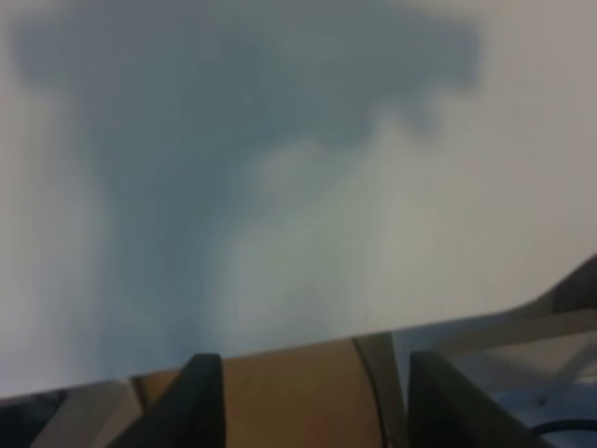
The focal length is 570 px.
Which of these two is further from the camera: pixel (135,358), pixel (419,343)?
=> pixel (419,343)
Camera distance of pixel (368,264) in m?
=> 0.276 metres
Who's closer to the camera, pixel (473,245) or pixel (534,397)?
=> pixel (473,245)
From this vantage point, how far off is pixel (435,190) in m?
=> 0.262 metres
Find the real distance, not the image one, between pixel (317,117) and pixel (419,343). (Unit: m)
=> 0.339 metres
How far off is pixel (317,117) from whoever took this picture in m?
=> 0.256 metres
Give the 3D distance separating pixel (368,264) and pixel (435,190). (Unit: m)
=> 0.047 metres
